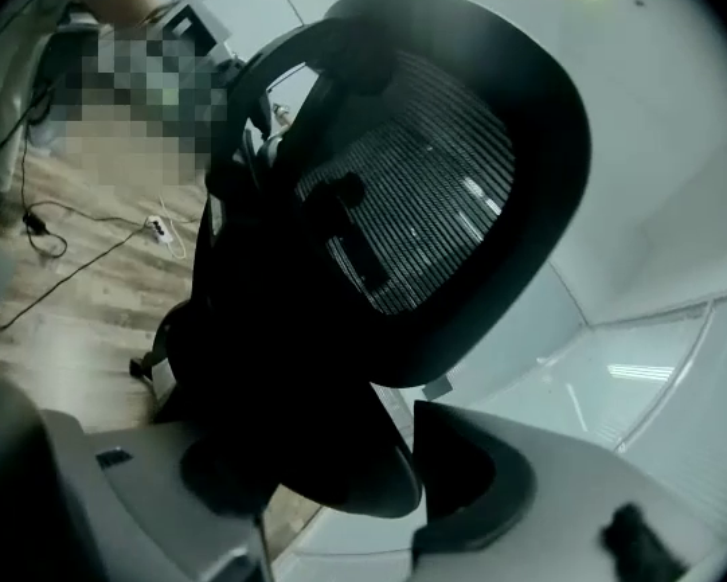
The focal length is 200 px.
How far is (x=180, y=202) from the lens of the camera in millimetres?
1338

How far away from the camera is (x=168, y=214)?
1147mm

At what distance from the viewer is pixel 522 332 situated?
1.509m

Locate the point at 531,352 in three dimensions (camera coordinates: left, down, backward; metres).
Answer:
(-1.454, 0.511, -1.442)

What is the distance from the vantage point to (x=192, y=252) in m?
1.236

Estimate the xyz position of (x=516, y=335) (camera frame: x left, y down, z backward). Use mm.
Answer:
(-1330, 367, -1521)

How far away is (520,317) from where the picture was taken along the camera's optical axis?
5.055 ft

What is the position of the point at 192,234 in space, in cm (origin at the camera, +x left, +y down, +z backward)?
(138.2, -48.1, -132.2)

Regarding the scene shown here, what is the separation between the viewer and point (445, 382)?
161.5cm

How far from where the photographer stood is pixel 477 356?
1587 mm

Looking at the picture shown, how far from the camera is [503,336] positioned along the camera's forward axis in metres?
1.556

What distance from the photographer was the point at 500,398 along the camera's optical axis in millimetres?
1361
